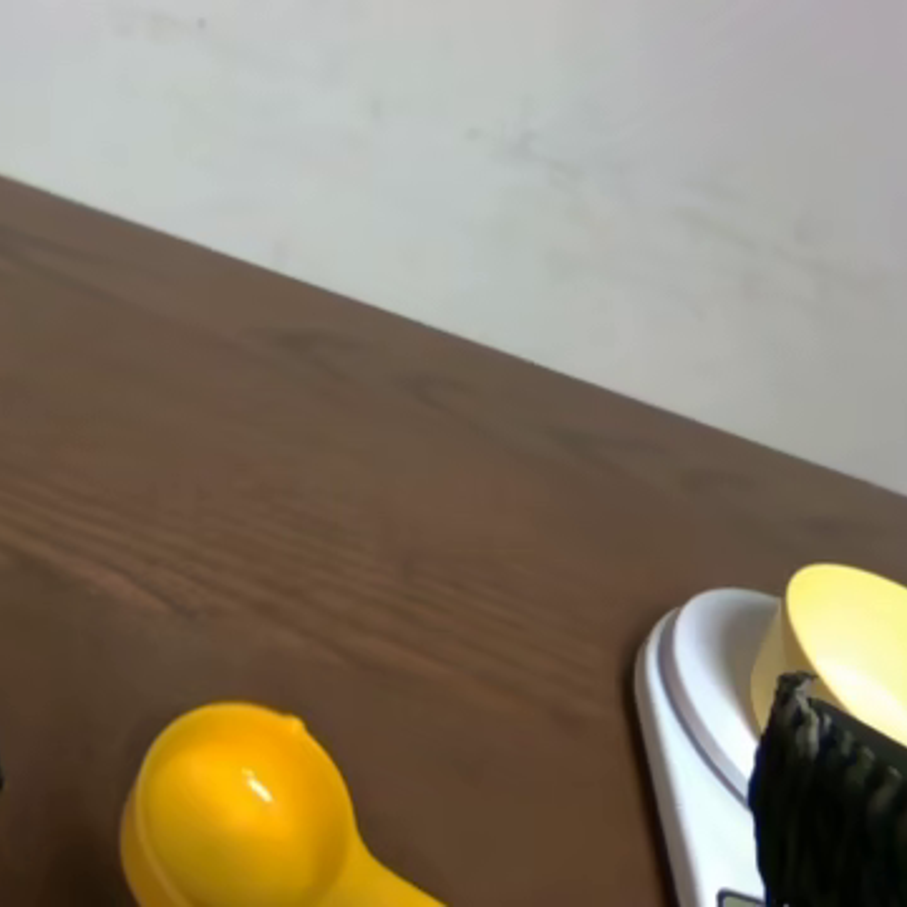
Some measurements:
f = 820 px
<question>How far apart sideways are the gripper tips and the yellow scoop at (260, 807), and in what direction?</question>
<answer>Left by 35mm</answer>
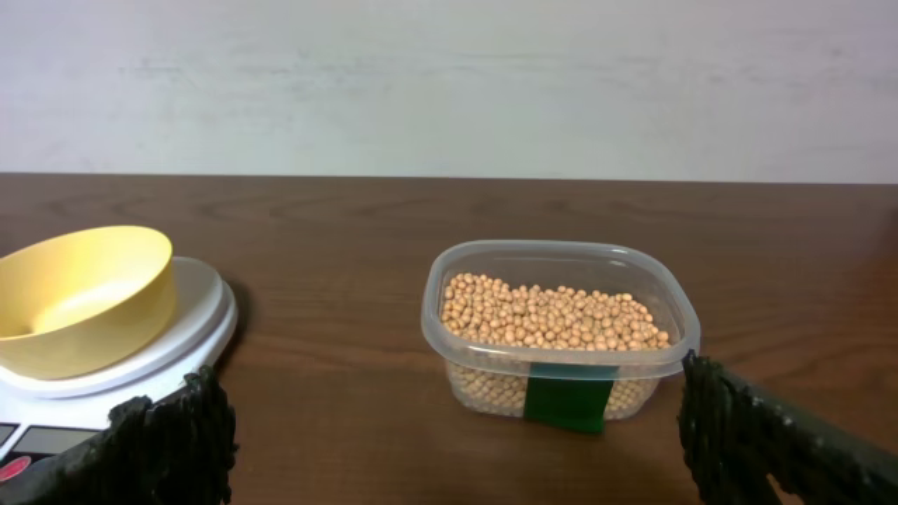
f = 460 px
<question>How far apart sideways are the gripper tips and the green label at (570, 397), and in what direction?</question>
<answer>Right by 71mm</answer>
